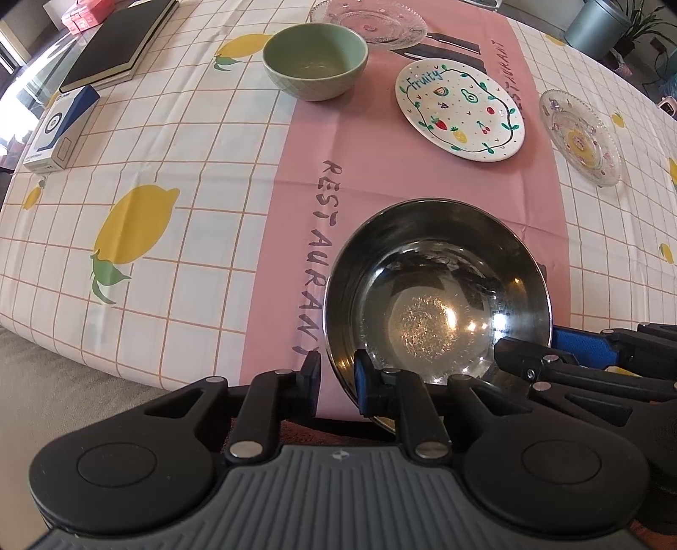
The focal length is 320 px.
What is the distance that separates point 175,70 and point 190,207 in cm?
20.8

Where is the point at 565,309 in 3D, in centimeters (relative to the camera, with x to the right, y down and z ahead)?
(21.7, 2.5, 24.8)

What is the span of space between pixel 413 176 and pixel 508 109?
157 millimetres

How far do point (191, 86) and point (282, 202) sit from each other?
196mm

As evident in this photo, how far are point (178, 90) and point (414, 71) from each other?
26.1 cm

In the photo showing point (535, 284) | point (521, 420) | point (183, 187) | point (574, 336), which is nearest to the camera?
point (521, 420)

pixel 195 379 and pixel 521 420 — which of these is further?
pixel 195 379

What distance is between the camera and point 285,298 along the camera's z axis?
9.38 inches

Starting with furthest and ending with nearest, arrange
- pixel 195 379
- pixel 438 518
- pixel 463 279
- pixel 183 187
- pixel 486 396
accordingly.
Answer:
pixel 183 187
pixel 195 379
pixel 463 279
pixel 486 396
pixel 438 518

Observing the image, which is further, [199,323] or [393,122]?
[393,122]

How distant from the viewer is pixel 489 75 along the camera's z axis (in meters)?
0.30

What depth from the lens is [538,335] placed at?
151mm

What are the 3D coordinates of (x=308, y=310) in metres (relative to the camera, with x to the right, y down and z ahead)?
(-0.024, 0.021, 0.237)

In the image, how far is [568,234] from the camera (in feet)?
0.86

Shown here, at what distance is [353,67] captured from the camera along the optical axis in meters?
0.26

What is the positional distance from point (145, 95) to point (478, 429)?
16.71 inches

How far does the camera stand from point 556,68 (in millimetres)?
320

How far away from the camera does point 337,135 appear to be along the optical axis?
267 millimetres

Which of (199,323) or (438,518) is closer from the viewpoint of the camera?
(438,518)

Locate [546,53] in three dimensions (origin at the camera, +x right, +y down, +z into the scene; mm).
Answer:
(334, -373, 326)

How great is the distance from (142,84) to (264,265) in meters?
0.30

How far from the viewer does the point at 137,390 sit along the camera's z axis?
0.787 feet

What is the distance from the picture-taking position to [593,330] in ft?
0.81
